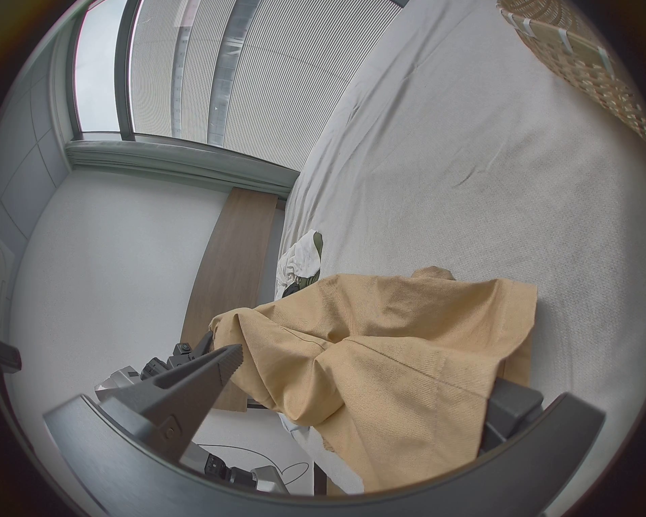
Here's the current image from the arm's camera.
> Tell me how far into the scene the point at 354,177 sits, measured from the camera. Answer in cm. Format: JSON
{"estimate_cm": 39.7}
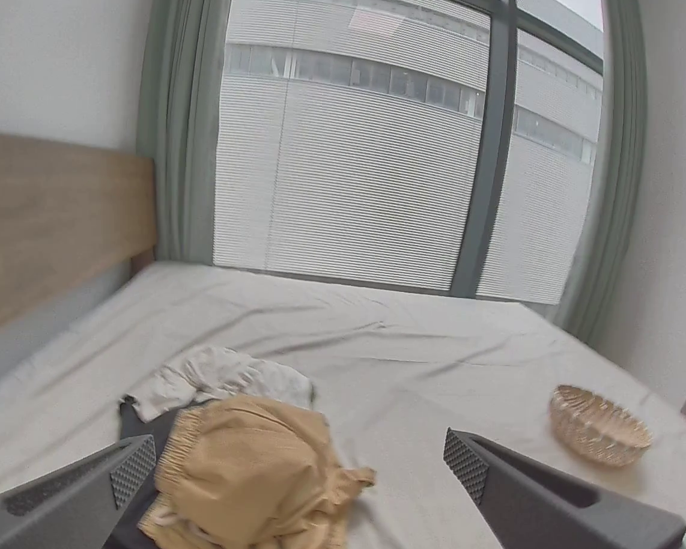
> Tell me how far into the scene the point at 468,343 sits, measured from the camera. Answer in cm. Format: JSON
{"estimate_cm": 103.7}
